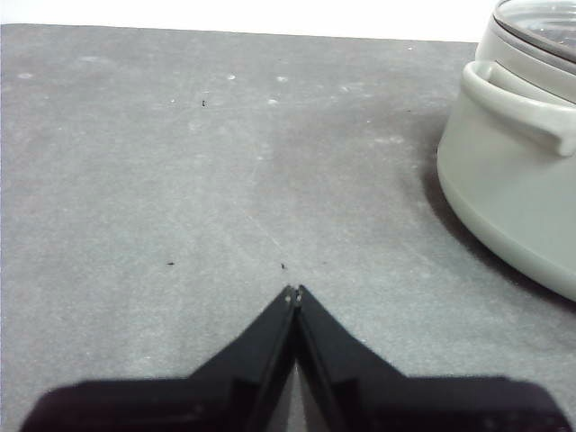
Estimate how far pixel column 408, row 274 lies from the pot near column 513, row 198 in the physical scene. (in millimeters) Answer in a sentence.

The distance is about 79 mm.

Looking at this photo, would you say the pot near column 513, row 198 is nearer to the camera than pixel column 114, row 55? Return a boolean.

true

Could you estimate how far pixel column 547, row 243 is from the camera in millimeters? Tell me briefly.

Around 231 mm.

Does pixel column 62, row 343 fall at a range of less than 90 mm from the camera? Return a boolean.

false

